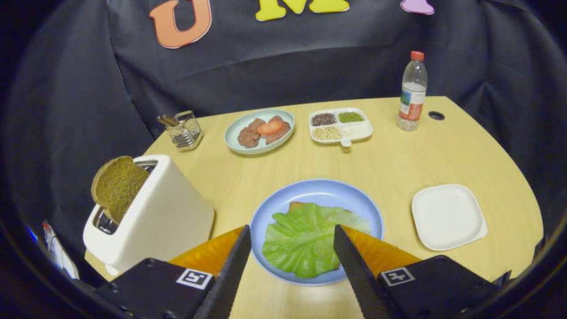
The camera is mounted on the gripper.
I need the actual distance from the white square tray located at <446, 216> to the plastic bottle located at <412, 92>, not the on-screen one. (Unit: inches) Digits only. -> 12.7
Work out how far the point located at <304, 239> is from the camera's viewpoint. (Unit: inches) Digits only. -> 10.1
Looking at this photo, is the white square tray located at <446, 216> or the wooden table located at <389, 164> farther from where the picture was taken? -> wooden table
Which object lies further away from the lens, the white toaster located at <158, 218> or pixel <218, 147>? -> pixel <218, 147>
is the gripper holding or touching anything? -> No, the gripper looks open and empty, with its fingers in front of the lettuce plate.
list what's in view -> A toaster with bread in it, a blue plate with lettuce, a dish of meat and tomato, a divided dish of toppings, a bottle, an empty white plate and a small metal holder are in view.
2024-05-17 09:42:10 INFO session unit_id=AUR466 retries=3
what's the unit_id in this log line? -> The unit_id is AUR466.
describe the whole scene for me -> A light wood table is set with food and dishes in front of a dark cloth backdrop with colourful letters on it. A toaster is on the left, lettuce on a plate is in the middle, and other food dishes and a bottle are further back. Two gripper fingers with orange parts and printed markers reach in from the bottom.
